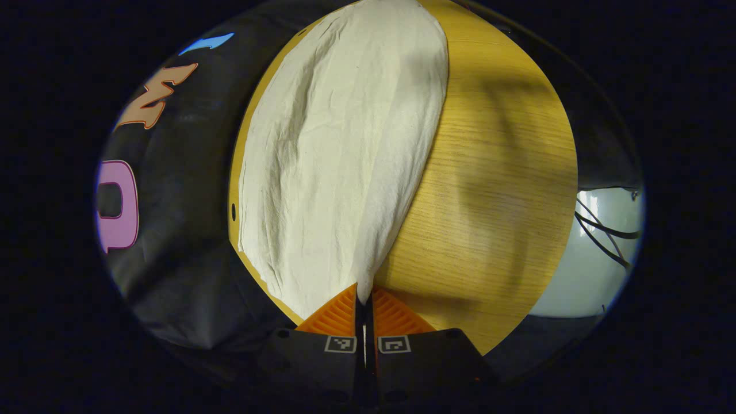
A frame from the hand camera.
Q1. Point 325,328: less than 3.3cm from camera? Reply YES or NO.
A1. NO

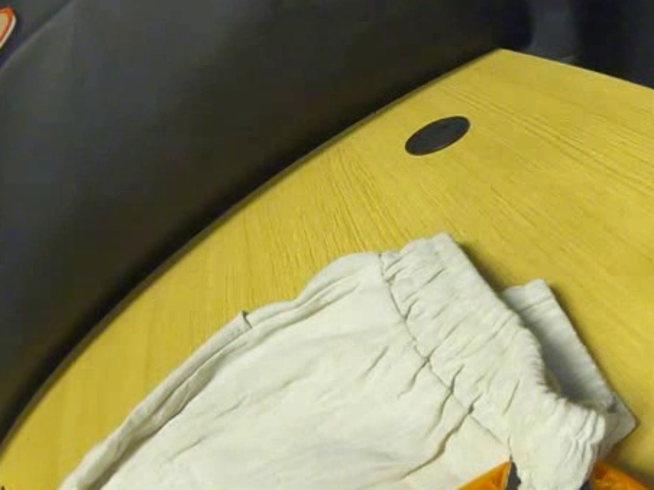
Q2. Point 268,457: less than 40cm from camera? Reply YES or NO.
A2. YES

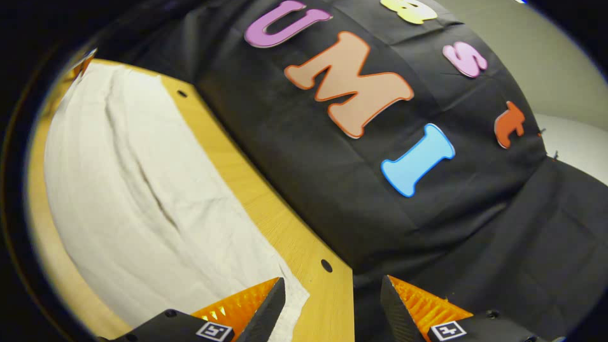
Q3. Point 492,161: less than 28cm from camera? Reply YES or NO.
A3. NO

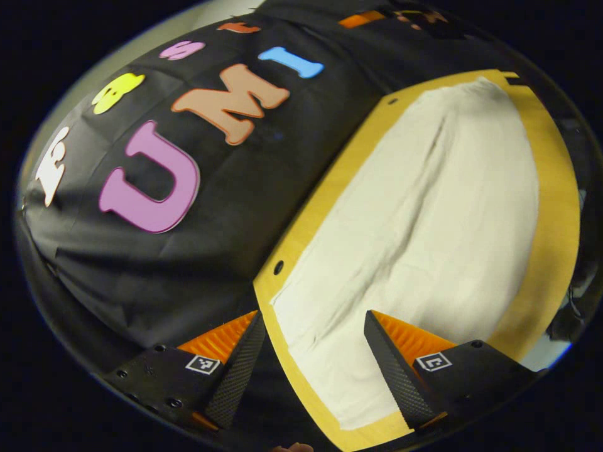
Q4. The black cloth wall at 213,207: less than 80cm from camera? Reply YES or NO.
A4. YES

